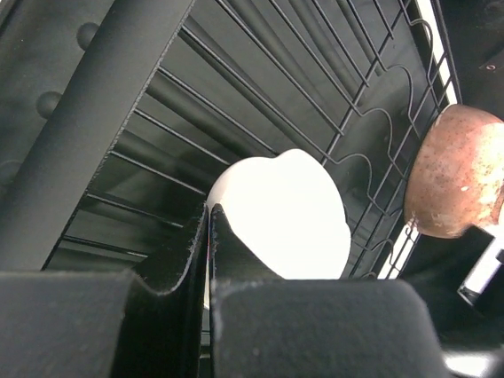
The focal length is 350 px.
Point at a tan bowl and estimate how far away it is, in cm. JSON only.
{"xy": [453, 193], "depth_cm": 27.8}
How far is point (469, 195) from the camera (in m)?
0.275
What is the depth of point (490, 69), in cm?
26.9
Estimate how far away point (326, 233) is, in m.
0.182
